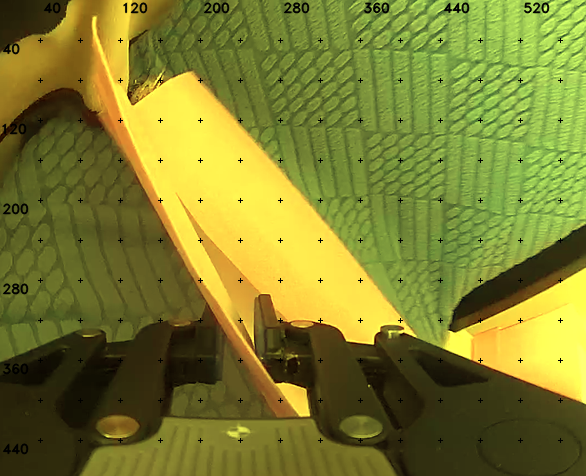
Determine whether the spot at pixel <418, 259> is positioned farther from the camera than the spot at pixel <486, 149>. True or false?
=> true
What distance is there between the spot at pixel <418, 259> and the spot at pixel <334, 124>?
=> 15 cm
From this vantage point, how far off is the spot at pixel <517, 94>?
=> 27 cm
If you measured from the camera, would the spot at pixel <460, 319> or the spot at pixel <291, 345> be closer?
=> the spot at pixel <291, 345>
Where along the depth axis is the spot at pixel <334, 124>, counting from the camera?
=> 31 cm
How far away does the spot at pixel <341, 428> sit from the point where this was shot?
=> 6 cm
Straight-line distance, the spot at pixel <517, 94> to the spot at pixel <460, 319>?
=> 24 cm
